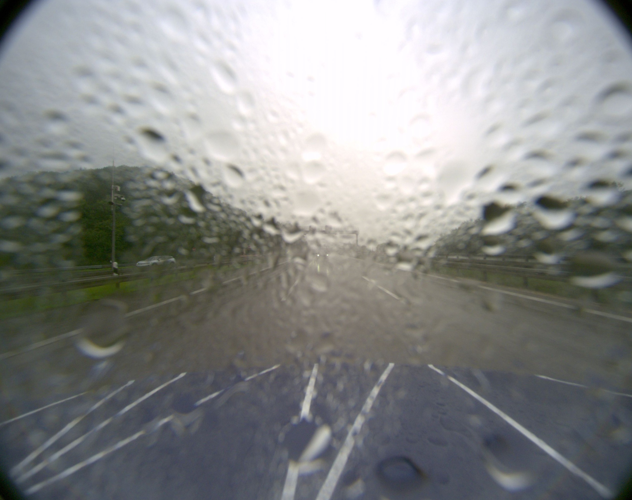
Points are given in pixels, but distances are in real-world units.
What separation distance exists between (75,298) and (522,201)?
83192mm

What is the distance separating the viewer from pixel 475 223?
191 feet

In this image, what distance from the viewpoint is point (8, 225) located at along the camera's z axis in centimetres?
5622

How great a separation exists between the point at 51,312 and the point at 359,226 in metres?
49.2

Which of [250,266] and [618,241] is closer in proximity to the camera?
[250,266]

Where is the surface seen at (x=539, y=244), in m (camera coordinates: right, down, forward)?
(43.54, -1.63, 43.38)

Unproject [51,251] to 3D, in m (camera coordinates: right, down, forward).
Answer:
(-59.07, -0.19, 49.36)

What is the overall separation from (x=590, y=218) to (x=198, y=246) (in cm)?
7225

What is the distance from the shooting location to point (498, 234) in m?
48.8

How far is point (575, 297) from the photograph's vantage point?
6.89 meters

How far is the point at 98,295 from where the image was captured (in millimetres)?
9177

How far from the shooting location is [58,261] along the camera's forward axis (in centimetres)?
4949

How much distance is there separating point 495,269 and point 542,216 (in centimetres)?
4592

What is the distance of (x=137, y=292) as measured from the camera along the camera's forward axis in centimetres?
979

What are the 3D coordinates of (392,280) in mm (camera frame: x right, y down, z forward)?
(3873, 1450, 11427)

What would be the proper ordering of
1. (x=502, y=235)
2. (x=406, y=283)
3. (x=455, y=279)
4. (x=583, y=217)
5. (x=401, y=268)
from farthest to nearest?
1. (x=502, y=235)
2. (x=583, y=217)
3. (x=401, y=268)
4. (x=455, y=279)
5. (x=406, y=283)

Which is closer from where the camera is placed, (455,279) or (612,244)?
(455,279)

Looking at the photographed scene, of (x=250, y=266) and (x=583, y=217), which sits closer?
(x=250, y=266)

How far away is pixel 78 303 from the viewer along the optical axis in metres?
7.72

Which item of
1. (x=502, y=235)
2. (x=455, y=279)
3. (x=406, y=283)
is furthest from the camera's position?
(x=502, y=235)

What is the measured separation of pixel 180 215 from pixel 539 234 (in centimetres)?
9777

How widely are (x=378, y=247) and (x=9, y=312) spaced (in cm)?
3243

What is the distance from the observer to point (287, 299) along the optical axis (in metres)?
7.68
